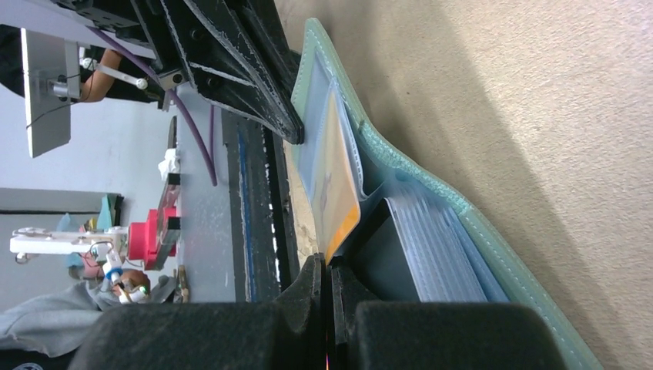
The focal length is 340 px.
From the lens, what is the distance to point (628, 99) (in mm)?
89

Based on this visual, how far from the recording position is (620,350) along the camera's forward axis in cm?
8.8

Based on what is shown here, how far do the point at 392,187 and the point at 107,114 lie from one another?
3.228 metres

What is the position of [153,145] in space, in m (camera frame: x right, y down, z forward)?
(-1.488, -0.362, 2.768)

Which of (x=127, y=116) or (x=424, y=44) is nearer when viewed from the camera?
(x=424, y=44)

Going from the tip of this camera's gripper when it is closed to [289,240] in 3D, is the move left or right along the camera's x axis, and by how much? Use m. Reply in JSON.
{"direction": "left", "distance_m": 0.033}

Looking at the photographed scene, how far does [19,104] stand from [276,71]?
3.176 m

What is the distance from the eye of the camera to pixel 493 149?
122 millimetres

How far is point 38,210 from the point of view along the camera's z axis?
2.404 metres

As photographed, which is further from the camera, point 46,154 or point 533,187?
point 46,154

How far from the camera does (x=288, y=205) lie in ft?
0.914

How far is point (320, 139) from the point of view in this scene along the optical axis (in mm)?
154

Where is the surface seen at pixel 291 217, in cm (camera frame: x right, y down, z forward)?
(-3.3, 2.3, 27.1)

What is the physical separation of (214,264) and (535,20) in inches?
17.25

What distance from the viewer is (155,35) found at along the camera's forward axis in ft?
0.626

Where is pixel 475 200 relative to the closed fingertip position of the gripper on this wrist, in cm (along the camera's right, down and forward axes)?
(5.7, -3.2, -1.8)

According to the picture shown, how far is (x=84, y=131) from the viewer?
2580 mm

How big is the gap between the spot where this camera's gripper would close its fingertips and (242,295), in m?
0.225

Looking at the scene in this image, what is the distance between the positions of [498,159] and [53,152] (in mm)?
3163

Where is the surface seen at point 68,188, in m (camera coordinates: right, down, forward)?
(-1.964, -0.003, 2.456)

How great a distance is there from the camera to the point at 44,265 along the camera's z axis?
2.389 m

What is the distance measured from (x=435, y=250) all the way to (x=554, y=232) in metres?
0.039

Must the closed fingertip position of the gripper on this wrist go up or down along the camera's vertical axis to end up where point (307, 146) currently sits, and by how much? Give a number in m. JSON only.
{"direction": "up", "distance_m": 0.058}

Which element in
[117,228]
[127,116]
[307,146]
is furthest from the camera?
[127,116]

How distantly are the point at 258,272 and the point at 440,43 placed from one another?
252mm

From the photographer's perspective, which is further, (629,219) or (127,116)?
(127,116)

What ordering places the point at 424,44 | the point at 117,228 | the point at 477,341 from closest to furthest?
the point at 477,341
the point at 424,44
the point at 117,228
